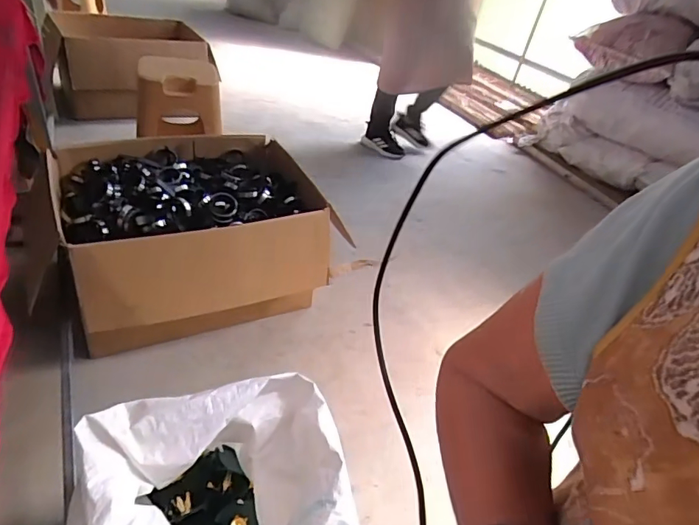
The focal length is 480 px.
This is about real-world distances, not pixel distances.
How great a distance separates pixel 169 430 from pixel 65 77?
2355 millimetres

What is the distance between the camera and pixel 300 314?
157.5 centimetres

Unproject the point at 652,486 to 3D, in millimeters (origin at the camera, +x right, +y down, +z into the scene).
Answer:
(126, 93, 202)

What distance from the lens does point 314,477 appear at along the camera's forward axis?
657 mm

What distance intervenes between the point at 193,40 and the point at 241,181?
141.5 cm

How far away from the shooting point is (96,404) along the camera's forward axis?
114.8 centimetres

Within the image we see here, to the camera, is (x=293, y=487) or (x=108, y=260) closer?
(x=293, y=487)

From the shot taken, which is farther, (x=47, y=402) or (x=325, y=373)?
(x=325, y=373)

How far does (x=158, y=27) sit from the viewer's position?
8.270 ft

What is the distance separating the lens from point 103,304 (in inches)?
45.14

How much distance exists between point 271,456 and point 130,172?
1.003 metres

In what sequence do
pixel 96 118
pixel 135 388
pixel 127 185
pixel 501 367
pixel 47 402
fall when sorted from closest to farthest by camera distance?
pixel 501 367, pixel 47 402, pixel 135 388, pixel 127 185, pixel 96 118

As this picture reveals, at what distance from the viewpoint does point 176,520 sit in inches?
30.57

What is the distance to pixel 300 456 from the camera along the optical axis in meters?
0.683

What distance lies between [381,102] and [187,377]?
6.046 ft

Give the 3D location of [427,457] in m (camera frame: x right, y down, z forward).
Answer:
(0.199, 0.495, 1.227)

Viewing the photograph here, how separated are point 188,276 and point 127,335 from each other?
0.753 ft

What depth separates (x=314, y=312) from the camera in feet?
5.223

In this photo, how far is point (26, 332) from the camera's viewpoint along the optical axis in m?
1.216

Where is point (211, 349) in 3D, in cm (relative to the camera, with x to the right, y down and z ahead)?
(-39.5, 24.8, 138.4)

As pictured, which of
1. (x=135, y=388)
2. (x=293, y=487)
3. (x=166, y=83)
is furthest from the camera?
(x=166, y=83)

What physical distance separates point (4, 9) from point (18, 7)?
126 millimetres

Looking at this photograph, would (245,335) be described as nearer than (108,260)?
No
